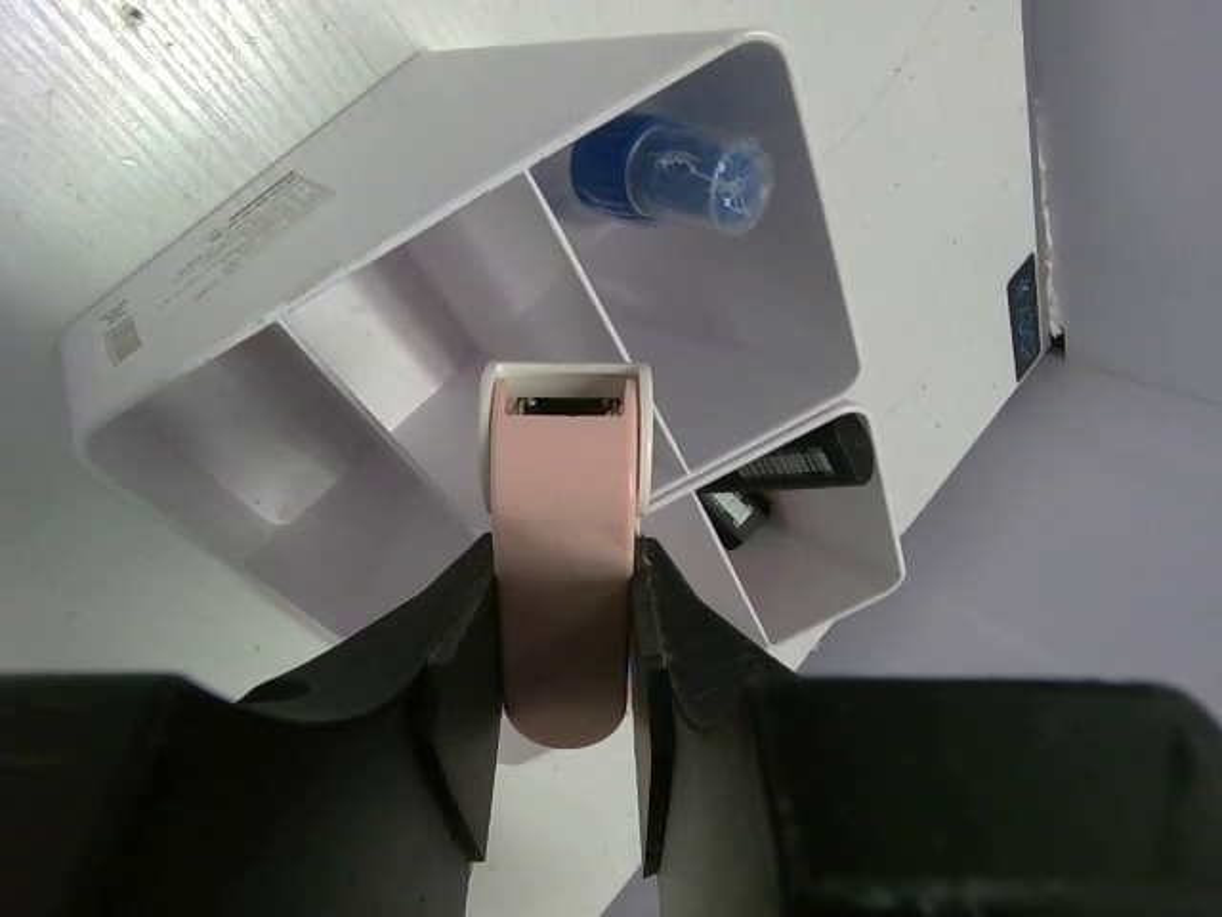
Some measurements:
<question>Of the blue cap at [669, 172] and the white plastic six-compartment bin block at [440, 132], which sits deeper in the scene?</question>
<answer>white plastic six-compartment bin block</answer>
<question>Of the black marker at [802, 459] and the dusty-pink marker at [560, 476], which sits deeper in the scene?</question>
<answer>black marker</answer>
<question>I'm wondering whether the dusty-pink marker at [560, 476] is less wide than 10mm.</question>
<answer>no</answer>
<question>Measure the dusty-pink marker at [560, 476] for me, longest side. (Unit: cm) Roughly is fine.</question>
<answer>7</answer>
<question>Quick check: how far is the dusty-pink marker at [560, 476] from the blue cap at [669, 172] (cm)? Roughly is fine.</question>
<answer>7</answer>
